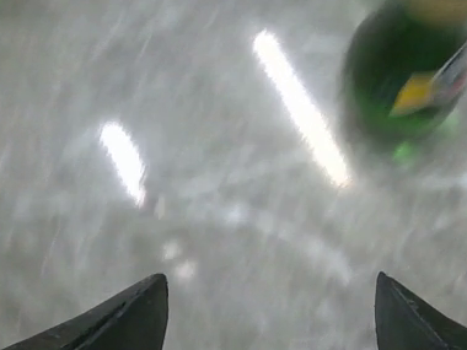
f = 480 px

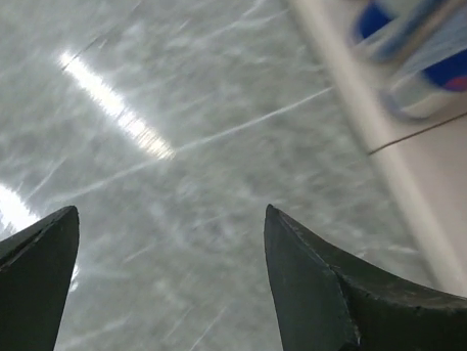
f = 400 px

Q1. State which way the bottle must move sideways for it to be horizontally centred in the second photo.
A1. left

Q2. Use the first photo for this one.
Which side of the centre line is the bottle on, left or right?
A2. right

